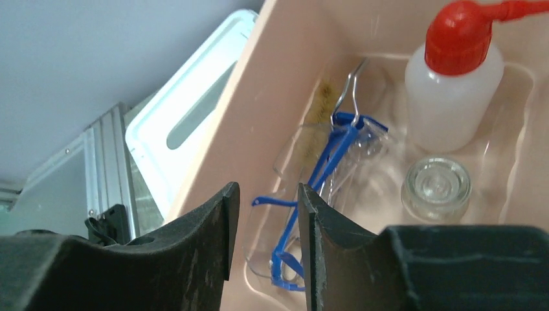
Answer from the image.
need distance the spot at pixel <54, 86> to the red-nozzled squeeze bottle at <453, 91>
approximately 540 mm
I'd like the distance from the camera to the spot at pixel <515, 75>.
approximately 225 mm
Is distance camera to the red-nozzled squeeze bottle at <453, 91> smaller than 320 mm? True or false?
true
What's the as-the-crow-flies distance from the spot at pixel <469, 16> to the spot at pixel <515, 75>?
approximately 121 mm
Is the spot at pixel <195, 249> more remote from the camera than the spot at pixel <54, 86>? True or false?
false
Who's farther from the camera here, the spot at pixel <469, 16> or the spot at pixel <76, 175>?
the spot at pixel <76, 175>
depth of the spot at pixel <450, 50>
approximately 158 mm
camera to the spot at pixel <344, 22> distance pls
approximately 258 mm
